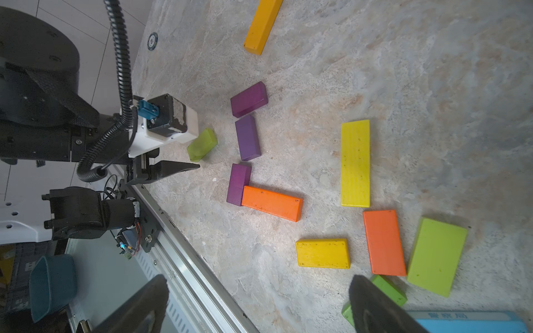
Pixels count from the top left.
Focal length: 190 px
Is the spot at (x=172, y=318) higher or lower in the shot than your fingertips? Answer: Lower.
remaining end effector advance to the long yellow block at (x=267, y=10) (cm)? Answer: 29.3 centimeters.
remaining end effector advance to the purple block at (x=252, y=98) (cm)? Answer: 24.8 centimeters.
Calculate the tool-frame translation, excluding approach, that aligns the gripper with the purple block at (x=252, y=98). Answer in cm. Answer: Left by 1.2 centimeters / up by 5.9 centimeters.
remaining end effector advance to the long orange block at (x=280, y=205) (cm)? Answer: 15.1 centimeters.
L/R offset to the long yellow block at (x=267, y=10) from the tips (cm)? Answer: Right by 1.1 centimeters.
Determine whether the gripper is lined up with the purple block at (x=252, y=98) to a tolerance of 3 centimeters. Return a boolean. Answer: False
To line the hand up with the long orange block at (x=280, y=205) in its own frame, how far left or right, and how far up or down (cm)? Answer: Right by 2.8 centimeters / down by 6.0 centimeters.
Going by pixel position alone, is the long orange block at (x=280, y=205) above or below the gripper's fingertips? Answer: Above.
